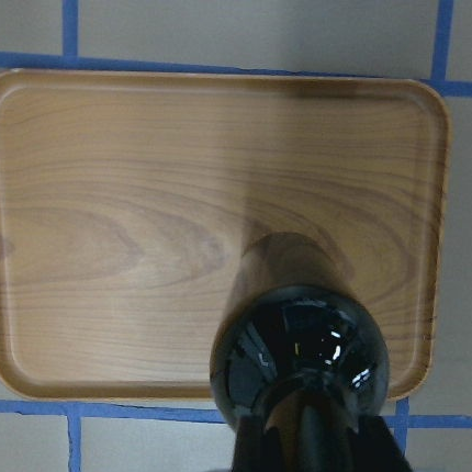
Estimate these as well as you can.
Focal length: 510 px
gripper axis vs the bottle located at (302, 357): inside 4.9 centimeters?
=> yes
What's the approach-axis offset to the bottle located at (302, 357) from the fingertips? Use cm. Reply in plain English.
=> 2.2 centimeters along the approach axis.
